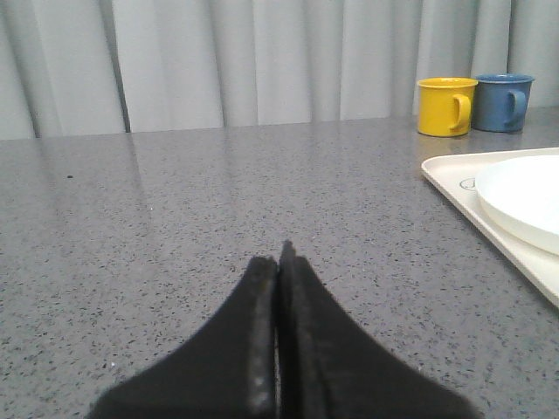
- point <452, 31> or the tray at <489, 230> nearer to camera
- the tray at <489, 230>
- I'd like to know the distance between point <106, 30> and the tray at <489, 230>.
- 623 mm
- Estimate depth: point <355, 355>.
- 72 mm
- Where along the depth axis is point <163, 317>, counting from the camera?
- 258 mm
